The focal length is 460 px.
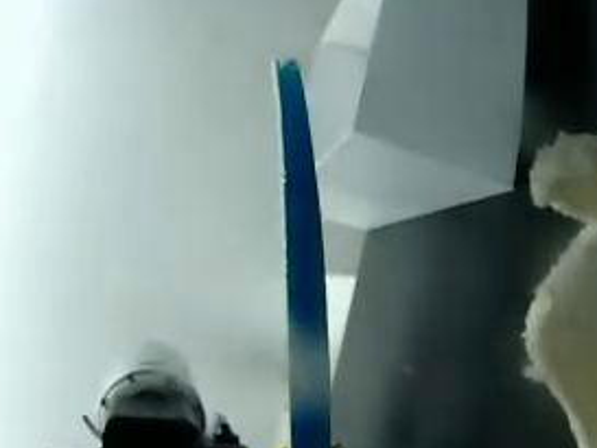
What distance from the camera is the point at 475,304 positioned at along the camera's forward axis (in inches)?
13.97

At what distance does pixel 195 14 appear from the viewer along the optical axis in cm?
153.9

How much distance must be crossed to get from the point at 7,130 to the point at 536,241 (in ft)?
5.465

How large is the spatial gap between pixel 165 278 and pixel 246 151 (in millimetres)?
488

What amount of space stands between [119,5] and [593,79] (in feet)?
5.517

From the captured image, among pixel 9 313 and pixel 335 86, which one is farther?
pixel 9 313

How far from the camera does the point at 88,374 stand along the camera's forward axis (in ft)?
4.402

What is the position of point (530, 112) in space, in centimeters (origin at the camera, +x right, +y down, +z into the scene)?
(18.8, -9.7, 34.1)

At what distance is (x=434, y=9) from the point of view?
0.348 m

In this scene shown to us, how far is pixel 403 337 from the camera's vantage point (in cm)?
47.6

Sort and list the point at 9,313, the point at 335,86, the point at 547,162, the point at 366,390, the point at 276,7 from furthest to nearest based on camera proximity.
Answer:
the point at 276,7
the point at 9,313
the point at 335,86
the point at 366,390
the point at 547,162

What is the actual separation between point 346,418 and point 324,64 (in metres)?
0.535

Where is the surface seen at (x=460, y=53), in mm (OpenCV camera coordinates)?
(130, -144, 349)

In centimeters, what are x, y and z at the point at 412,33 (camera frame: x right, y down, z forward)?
(8.8, -15.4, 34.1)

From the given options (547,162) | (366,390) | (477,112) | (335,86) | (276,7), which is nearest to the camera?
(547,162)

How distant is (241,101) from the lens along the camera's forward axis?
153.3cm

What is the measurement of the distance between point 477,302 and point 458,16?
24.4 centimetres

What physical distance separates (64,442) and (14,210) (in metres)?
0.801

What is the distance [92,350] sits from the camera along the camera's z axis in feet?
4.445

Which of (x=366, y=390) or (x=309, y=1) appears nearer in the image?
(x=366, y=390)

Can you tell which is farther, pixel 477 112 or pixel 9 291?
pixel 9 291

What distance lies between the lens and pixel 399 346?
0.479m

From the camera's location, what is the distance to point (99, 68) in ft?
4.828
